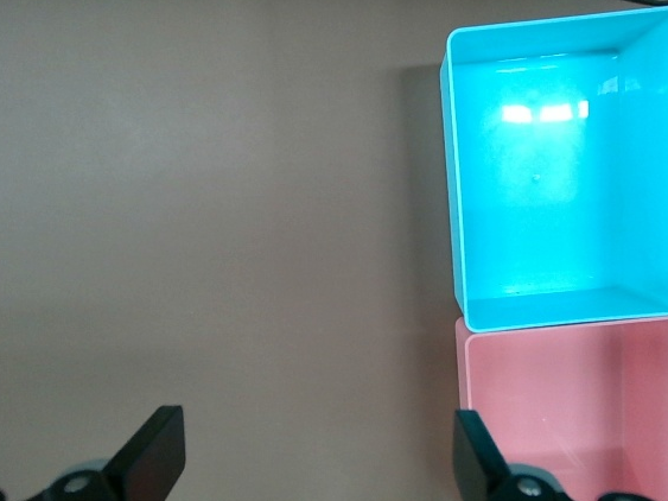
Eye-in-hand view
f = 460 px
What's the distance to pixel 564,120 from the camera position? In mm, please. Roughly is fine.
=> 562mm
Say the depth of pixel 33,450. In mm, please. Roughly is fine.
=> 659mm
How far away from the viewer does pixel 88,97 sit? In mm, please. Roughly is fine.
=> 589mm
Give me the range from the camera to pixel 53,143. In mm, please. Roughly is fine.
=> 599mm
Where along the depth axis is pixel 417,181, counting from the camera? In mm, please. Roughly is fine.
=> 580mm
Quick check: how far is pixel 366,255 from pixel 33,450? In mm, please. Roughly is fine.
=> 545mm
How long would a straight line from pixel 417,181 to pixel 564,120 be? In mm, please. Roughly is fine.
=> 199mm
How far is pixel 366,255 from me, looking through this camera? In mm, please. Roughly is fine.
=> 597mm
